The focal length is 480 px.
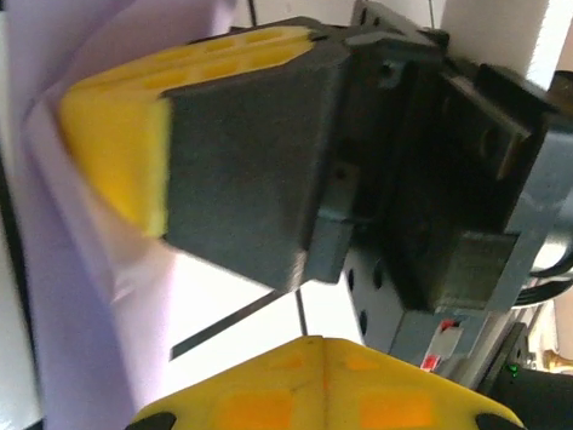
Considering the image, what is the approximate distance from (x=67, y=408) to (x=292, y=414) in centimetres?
8.2

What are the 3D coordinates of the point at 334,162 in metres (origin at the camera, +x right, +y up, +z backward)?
(0.011, 0.012, -0.108)

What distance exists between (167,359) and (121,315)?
22 millimetres

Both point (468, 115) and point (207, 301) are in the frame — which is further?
point (207, 301)

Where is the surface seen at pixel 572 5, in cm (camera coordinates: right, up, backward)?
(5.7, 4.2, -9.0)

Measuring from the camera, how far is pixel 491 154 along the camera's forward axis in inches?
3.45

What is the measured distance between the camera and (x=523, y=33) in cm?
9.6

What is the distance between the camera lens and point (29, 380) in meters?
0.12

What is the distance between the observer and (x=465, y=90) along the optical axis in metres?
0.10

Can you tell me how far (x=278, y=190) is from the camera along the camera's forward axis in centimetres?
10.5

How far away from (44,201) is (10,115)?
0.071 ft

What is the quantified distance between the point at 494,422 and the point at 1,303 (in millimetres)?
105

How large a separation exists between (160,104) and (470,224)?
0.208 ft

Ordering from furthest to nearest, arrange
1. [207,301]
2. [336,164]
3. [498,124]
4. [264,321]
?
[264,321], [207,301], [336,164], [498,124]

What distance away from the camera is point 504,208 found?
0.278ft

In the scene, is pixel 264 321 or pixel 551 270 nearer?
pixel 551 270

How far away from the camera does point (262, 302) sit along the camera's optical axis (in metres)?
0.18

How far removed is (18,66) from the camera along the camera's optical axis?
116 millimetres

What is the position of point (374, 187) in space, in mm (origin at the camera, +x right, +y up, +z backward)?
(21, 7, -115)

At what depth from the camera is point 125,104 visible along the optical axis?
9.9 cm

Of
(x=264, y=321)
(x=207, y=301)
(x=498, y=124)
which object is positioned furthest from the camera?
(x=264, y=321)

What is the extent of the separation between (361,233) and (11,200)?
0.275 feet

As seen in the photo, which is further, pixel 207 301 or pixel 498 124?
pixel 207 301
